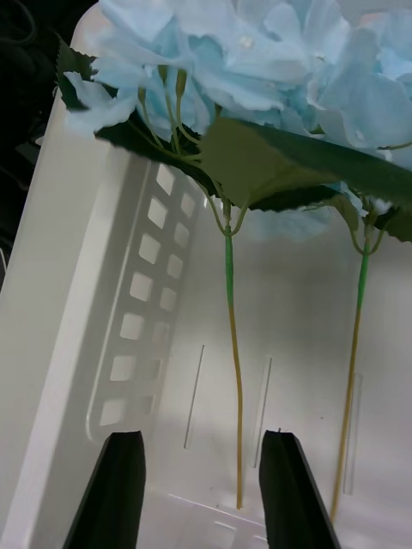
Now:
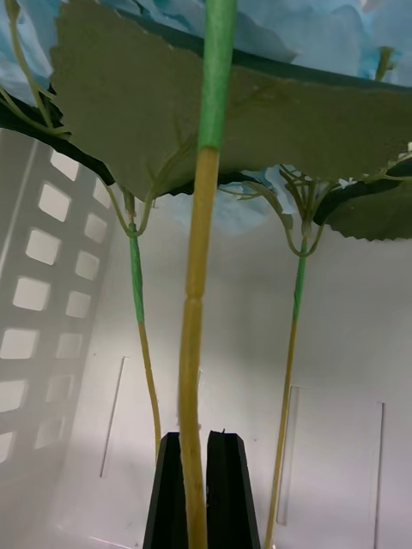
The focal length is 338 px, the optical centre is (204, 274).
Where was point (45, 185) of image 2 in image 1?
[152, 199]
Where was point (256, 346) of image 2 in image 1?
[321, 337]
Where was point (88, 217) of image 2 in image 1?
[177, 225]
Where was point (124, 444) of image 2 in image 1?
[205, 420]
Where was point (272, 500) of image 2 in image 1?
[339, 472]
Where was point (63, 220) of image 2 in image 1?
[161, 227]
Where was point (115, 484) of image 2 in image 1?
[198, 453]
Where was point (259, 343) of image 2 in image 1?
[324, 335]
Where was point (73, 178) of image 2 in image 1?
[169, 193]
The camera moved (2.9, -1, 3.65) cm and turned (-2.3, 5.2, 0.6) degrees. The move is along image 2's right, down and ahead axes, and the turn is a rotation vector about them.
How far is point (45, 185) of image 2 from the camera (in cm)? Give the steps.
In image 1: (152, 199)
Lens distortion: small
Without the rotation = (152, 199) rotated by (2.3, -5.2, -0.6) degrees = (118, 184)
Disparity in x = 118 - 45 = 73 px
Pixels from centre = 118 - 204 = -86 px
Depth = (focal length · move right - pixels from centre · move ahead) / disparity = (338 · 2.9 - (-86) · 3.65) / 73 = (980.2 - (-313.9)) / 73 = 1294.1 / 73 = 17.7 cm
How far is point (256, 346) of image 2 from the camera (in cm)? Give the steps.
In image 1: (321, 337)
Lens distortion: small
Without the rotation = (321, 337) rotated by (2.3, -5.2, -0.6) degrees = (288, 321)
Disparity in x = 288 - 256 = 32 px
Pixels from centre = 288 - 204 = 84 px
Depth = (focal length · move right - pixels from centre · move ahead) / disparity = (338 · 2.9 - 84 · 3.65) / 32 = (980.2 - 306.6) / 32 = 673.6 / 32 = 21.1 cm
